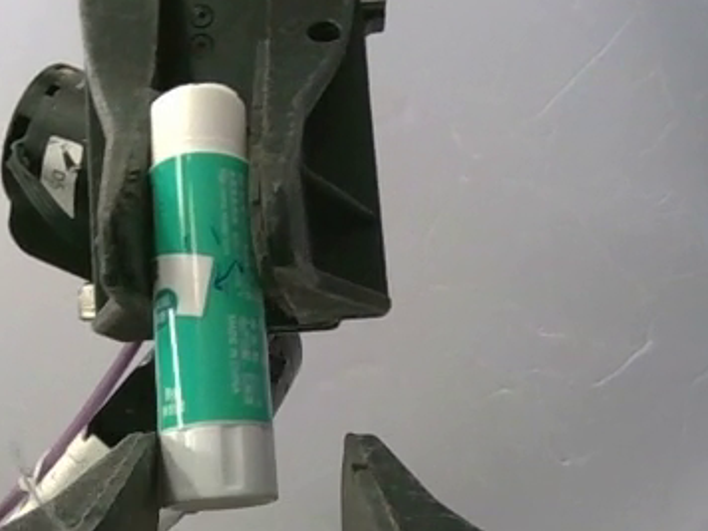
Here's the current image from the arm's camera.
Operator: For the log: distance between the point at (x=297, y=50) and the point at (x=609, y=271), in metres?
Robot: 0.571
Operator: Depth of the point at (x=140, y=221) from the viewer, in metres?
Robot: 0.145
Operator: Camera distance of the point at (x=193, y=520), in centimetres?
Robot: 75.6
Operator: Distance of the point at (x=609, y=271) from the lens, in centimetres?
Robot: 72.0
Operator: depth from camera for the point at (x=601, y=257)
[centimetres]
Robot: 71.9
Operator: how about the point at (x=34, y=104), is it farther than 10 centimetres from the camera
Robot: yep
